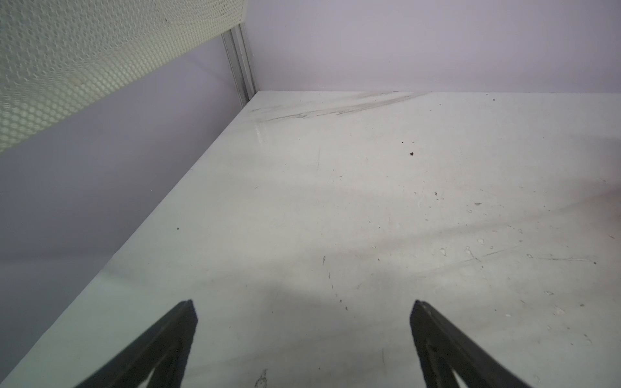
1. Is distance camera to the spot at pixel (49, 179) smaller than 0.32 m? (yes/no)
yes
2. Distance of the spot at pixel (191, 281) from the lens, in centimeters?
about 18.5 cm
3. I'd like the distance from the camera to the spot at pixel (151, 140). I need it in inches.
about 11.6 in
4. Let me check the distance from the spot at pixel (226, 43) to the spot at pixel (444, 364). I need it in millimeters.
about 493 mm
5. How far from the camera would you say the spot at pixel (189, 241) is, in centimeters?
about 21.3 cm
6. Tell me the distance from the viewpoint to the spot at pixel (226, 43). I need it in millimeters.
about 405 mm
